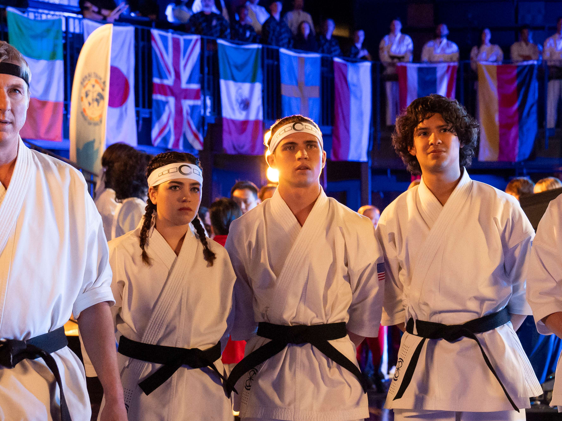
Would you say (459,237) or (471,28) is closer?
(459,237)

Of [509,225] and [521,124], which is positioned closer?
[509,225]

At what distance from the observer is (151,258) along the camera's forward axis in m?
3.10

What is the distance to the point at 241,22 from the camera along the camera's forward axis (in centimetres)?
1154

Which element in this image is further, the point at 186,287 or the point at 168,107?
the point at 168,107

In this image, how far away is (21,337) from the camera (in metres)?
2.27

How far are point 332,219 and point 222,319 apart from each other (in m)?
0.50

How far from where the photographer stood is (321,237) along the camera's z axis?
3.08m

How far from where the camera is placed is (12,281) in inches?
88.4

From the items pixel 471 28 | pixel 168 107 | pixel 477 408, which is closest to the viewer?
pixel 477 408

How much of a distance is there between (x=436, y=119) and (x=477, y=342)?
0.78m

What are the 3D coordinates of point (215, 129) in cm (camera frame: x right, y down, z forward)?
(-81, -101, 1154)

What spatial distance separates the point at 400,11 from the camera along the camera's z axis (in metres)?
14.7

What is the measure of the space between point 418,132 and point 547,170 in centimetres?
989

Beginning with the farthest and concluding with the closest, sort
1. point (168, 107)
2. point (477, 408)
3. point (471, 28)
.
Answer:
point (471, 28) > point (168, 107) > point (477, 408)

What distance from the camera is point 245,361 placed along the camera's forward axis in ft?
10.0

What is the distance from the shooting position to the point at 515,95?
37.4ft

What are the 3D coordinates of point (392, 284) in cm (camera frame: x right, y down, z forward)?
(39, 26, 320)

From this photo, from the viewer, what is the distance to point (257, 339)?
3129 millimetres

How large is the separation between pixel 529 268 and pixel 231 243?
1.04 metres

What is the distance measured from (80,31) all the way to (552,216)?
8359mm

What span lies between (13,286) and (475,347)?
1.47m

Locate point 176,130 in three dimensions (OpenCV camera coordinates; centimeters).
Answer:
(-118, -91, 1060)
